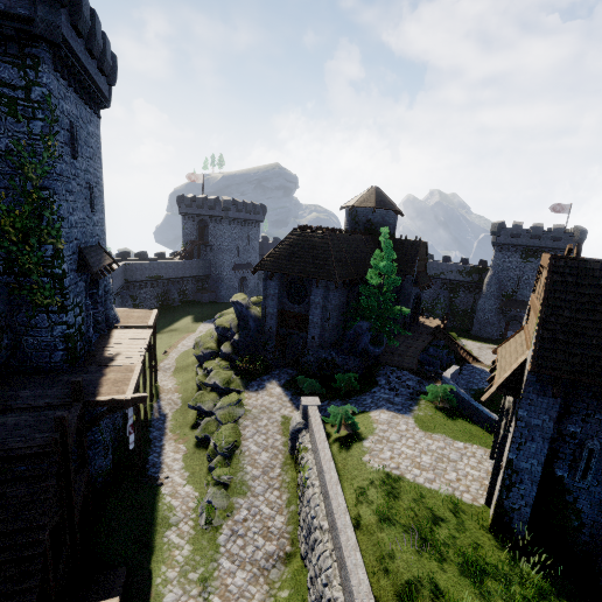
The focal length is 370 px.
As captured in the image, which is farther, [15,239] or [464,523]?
[15,239]

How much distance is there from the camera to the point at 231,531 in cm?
1597

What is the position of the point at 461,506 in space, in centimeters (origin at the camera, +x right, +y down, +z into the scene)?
(582, 746, 1265)

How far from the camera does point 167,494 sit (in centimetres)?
1863

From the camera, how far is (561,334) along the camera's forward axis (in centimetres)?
1023

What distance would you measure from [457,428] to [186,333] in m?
36.6

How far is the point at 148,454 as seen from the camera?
21924 millimetres

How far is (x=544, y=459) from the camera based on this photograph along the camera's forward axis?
412 inches

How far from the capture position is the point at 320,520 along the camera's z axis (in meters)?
13.4

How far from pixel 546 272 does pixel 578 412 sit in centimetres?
447

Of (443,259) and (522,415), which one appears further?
(443,259)

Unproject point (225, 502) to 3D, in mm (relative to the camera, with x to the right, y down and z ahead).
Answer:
(-3547, 9620, 17417)

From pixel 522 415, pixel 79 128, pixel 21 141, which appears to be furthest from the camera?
pixel 79 128

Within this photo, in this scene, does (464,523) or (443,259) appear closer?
(464,523)

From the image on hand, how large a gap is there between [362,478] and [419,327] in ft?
90.3

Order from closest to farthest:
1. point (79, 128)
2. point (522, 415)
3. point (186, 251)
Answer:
point (522, 415)
point (79, 128)
point (186, 251)

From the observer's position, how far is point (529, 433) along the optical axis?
10.6 m

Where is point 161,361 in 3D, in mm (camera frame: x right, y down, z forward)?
(-13441, 5955, 37011)

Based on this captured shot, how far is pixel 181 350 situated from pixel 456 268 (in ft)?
145

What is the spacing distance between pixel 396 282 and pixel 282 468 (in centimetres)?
1522

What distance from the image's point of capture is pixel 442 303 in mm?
60493

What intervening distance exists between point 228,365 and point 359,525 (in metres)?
18.0

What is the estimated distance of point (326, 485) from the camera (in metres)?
13.8
